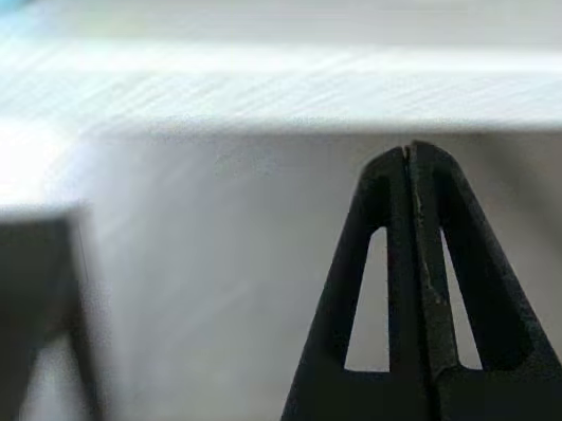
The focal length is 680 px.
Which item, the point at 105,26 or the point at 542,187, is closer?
the point at 105,26

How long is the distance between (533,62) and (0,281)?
0.464 metres

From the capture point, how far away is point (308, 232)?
1.682 m

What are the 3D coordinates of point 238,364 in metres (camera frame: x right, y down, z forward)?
(-0.075, 0.290, 1.321)

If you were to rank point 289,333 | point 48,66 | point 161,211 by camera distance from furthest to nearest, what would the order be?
point 161,211, point 289,333, point 48,66

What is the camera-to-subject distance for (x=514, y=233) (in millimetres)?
1643

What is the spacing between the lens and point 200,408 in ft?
4.041

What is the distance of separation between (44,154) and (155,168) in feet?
1.033

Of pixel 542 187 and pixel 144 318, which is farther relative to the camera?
pixel 542 187

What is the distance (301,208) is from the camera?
177.4 centimetres

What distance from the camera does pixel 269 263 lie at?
158.3 centimetres

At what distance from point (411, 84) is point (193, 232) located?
4.494 feet

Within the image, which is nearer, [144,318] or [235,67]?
[235,67]

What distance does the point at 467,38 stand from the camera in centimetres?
34.4

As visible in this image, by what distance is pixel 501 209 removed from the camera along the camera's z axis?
172.2cm

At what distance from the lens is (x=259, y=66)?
33.0 centimetres

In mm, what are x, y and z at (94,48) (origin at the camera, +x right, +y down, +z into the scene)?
(-84, -75, 324)

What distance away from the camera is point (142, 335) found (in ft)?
4.533

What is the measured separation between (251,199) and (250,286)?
349 mm

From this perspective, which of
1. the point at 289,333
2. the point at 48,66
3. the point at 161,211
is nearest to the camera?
the point at 48,66

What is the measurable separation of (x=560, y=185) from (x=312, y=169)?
2.212 feet

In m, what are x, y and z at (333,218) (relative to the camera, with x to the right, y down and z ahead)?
(0.139, 0.019, 1.726)

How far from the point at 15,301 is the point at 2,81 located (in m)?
0.298
